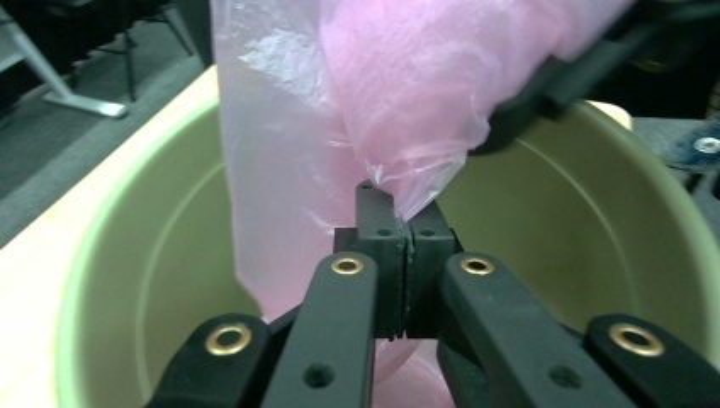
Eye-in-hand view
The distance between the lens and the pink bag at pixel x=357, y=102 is 101 mm.
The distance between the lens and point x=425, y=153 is 93 mm.
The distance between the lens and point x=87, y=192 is 437 mm.
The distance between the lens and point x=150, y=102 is 1669 mm.
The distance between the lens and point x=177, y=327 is 166 mm.
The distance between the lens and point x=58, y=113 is 1694 mm.
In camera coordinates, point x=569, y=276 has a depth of 173 mm.
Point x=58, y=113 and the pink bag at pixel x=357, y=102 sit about 2153 mm from each other.
